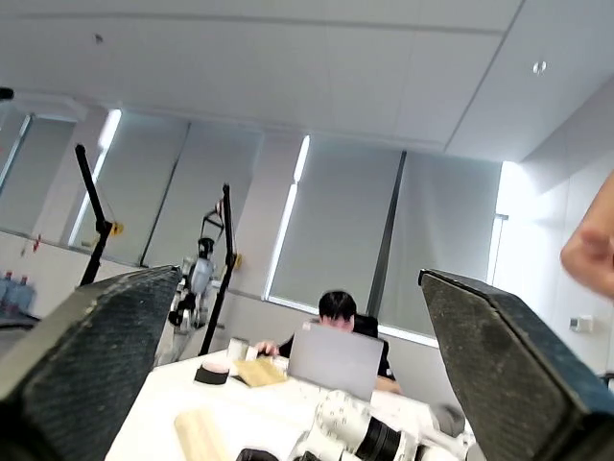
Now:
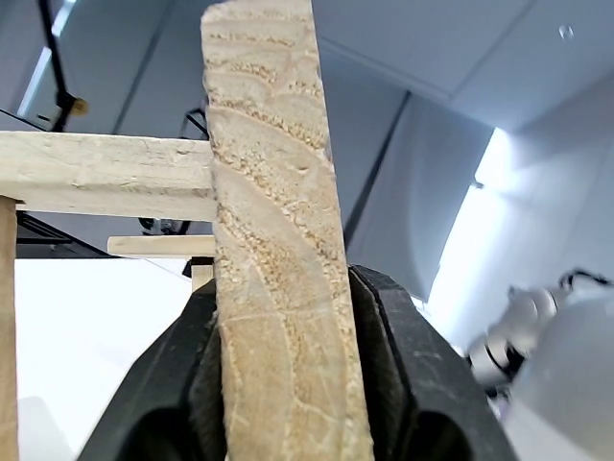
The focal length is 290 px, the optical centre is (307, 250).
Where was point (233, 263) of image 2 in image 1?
moved
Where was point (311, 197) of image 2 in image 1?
moved
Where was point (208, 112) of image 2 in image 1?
moved
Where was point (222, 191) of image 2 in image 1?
moved
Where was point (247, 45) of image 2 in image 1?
moved
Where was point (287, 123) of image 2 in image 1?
moved
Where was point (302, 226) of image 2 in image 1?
moved
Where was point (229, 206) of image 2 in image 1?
moved
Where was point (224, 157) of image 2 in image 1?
moved
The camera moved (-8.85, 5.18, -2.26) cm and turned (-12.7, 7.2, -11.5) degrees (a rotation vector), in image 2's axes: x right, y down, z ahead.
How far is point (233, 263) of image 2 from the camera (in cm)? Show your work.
Match in image 1: it moved, so can't triangulate
Depth by eye ≈ 6.2 cm
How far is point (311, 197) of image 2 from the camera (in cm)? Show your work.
Match in image 1: it moved, so can't triangulate
Depth by eye ≈ 6.7 cm
